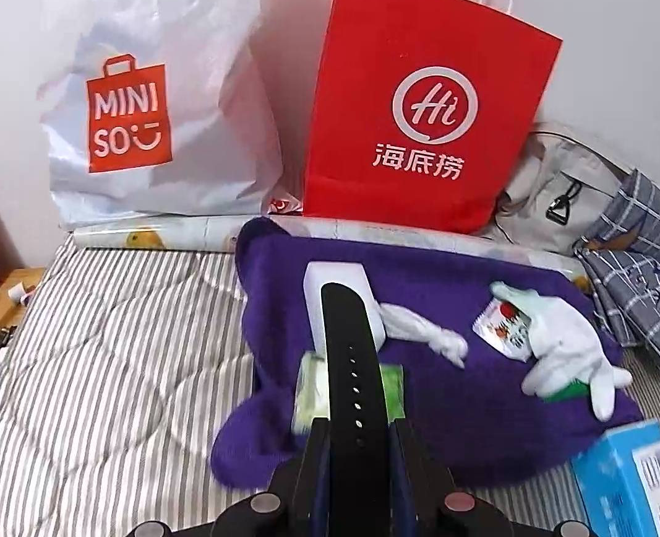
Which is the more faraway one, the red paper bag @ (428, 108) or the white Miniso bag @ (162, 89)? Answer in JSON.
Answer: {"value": "red paper bag"}
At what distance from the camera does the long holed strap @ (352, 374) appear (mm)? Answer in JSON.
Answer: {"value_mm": 132}
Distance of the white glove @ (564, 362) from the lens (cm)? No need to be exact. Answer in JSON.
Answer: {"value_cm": 28}
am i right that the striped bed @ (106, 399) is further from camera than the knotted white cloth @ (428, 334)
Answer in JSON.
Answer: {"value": false}
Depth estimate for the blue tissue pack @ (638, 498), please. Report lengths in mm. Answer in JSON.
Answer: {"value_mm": 169}
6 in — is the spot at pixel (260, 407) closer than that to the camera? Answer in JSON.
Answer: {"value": false}
